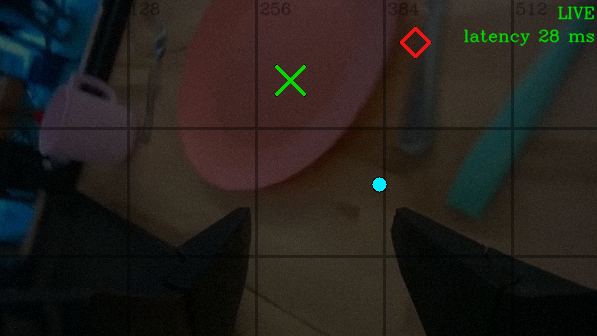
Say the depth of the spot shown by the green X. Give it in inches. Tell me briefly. It's roughly 11.2 inches from the lens.
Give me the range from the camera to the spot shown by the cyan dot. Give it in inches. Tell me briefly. Estimated at 8.4 inches.
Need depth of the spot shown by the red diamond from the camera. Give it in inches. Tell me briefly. 8.7 inches.
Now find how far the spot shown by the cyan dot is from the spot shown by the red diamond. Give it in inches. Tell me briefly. About 3.9 inches.
